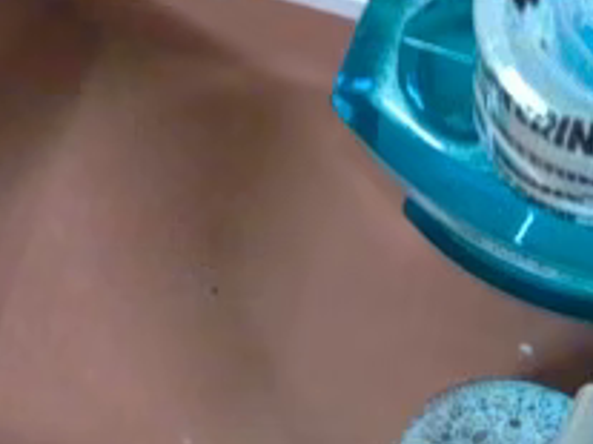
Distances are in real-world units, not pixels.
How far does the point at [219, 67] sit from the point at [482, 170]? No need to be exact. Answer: approximately 157 millimeters
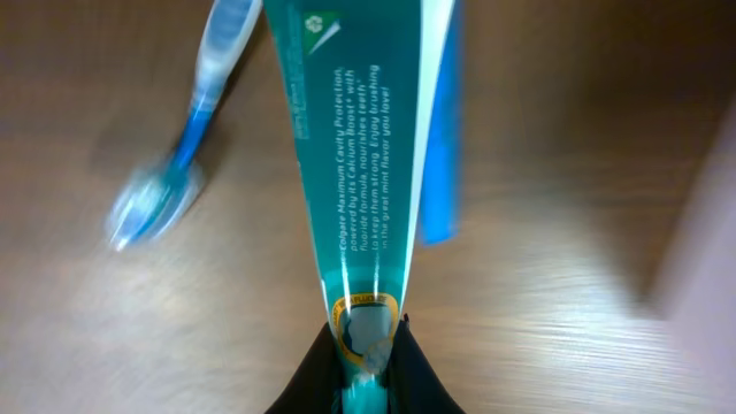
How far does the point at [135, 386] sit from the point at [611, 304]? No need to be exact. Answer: approximately 236 millimeters
